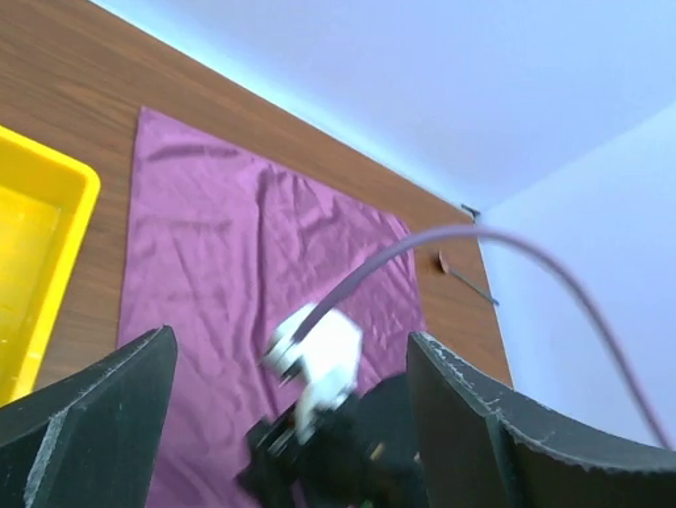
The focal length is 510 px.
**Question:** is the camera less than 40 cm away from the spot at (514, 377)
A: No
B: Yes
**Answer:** A

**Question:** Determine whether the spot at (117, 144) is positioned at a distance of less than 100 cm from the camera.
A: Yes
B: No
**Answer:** A

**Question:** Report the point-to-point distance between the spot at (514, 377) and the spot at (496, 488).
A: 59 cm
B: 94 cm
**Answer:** B

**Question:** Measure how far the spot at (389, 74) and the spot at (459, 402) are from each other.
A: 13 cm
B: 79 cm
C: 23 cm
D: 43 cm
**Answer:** B

